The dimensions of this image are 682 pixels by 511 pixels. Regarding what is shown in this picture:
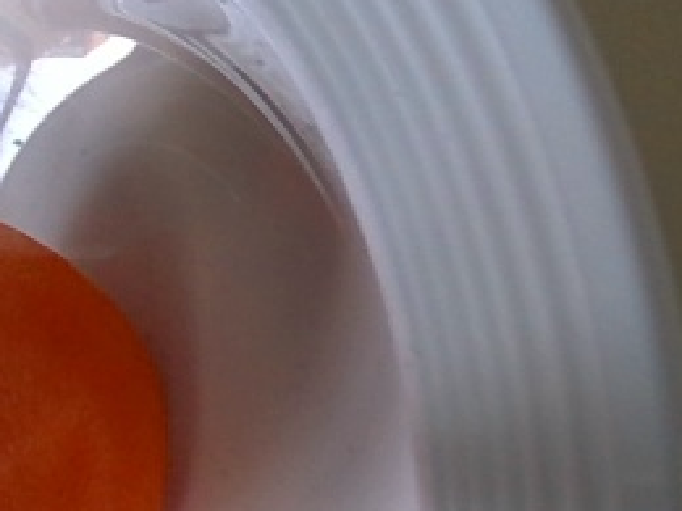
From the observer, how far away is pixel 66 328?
0.14m

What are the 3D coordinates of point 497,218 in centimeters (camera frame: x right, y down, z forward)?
(1.3, -0.3, 8.9)

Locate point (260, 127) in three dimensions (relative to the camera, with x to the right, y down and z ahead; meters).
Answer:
(-0.011, -0.017, 0.143)

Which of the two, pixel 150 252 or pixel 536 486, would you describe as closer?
pixel 536 486

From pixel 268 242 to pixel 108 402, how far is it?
1.21 inches

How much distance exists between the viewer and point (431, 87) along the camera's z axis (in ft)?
0.31

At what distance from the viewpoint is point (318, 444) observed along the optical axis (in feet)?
0.45

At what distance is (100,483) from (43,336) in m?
0.02

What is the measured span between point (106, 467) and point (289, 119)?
0.173ft

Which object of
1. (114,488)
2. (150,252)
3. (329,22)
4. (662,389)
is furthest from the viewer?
(150,252)

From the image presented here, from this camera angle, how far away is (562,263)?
0.276 feet

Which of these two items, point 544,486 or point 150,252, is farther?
point 150,252

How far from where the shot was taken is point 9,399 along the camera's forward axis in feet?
0.42

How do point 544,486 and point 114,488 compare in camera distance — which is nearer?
point 544,486

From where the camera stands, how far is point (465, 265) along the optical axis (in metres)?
0.09

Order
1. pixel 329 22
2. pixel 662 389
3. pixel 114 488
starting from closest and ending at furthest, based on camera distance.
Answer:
pixel 662 389, pixel 329 22, pixel 114 488

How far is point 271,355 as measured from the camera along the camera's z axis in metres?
0.14

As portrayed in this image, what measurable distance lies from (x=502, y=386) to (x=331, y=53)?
0.121ft

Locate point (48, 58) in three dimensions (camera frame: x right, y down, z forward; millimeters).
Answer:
(-45, -30, 166)

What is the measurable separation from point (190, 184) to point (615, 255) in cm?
8.6

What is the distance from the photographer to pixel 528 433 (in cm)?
8.5

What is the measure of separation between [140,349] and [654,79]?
83 millimetres

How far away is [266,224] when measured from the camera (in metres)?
0.14
